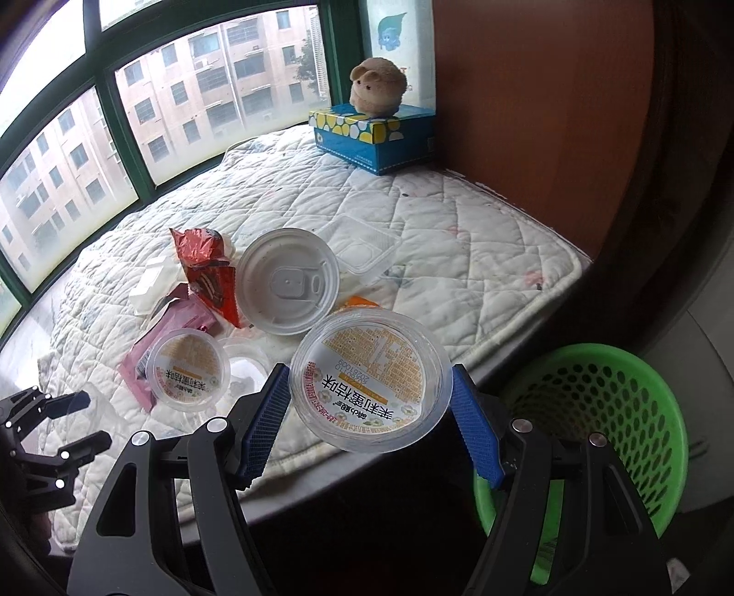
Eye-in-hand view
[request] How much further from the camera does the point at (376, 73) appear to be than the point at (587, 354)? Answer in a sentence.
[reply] Subtracting the depth of the point at (587, 354) from that of the point at (376, 73) gives 4.1 cm.
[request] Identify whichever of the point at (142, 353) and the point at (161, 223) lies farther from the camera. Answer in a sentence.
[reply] Between the point at (142, 353) and the point at (161, 223), the one lying at greater depth is the point at (161, 223).
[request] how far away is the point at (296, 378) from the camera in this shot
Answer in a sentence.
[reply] The point at (296, 378) has a depth from the camera of 11.7 cm.
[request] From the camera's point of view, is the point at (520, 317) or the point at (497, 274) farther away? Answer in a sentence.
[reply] Out of the point at (497, 274) and the point at (520, 317), the one further from the camera is the point at (497, 274).
